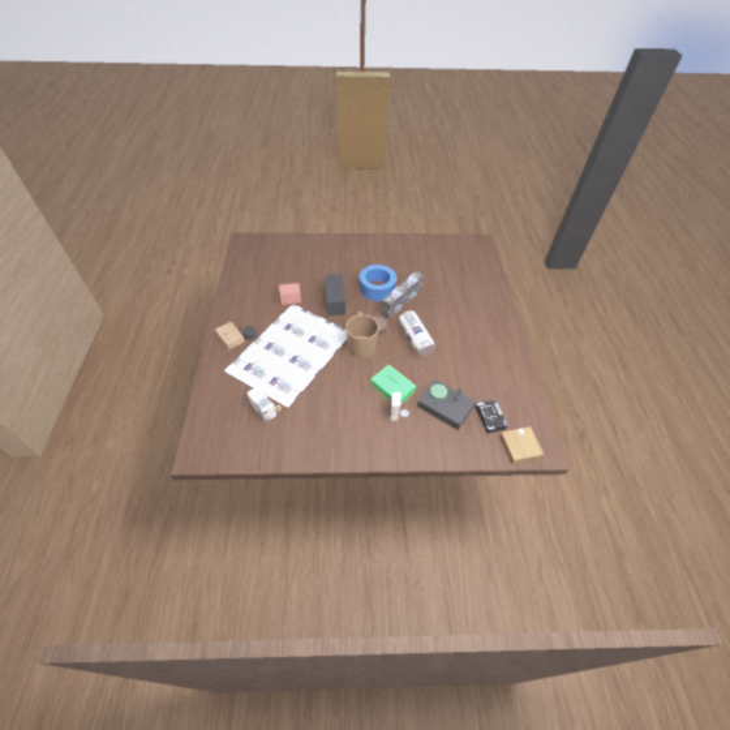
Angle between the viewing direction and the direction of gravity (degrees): 38
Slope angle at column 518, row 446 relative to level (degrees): 1
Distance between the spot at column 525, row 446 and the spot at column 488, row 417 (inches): 4.3
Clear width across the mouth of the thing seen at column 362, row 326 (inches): 3.2
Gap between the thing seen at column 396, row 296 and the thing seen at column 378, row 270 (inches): 1.0
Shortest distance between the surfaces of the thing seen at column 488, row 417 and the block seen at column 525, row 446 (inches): 0.6
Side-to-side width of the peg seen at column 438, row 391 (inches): 1.6
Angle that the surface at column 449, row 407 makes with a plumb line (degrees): 88
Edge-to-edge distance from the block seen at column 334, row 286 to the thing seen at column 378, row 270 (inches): 2.1
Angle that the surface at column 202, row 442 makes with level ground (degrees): 0
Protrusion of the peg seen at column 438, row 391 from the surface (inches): 0.4
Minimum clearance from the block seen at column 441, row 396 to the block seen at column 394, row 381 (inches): 1.1
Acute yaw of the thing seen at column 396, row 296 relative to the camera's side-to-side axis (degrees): 50
